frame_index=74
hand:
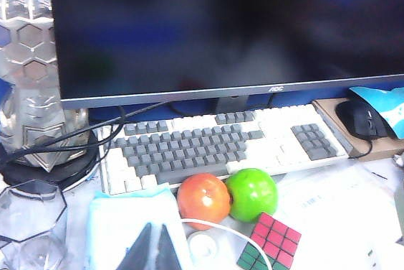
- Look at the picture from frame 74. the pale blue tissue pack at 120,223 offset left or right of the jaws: left 78 mm
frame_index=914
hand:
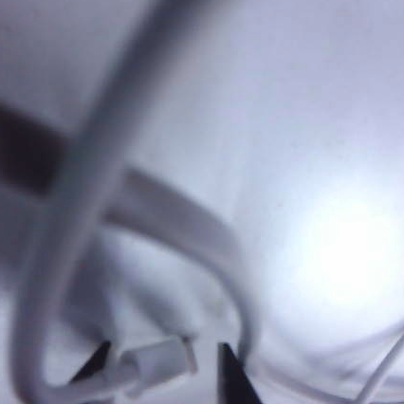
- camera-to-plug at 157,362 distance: 104 mm
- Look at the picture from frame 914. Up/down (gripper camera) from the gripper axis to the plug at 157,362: down
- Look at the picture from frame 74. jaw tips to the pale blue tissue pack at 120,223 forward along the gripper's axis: 222 mm
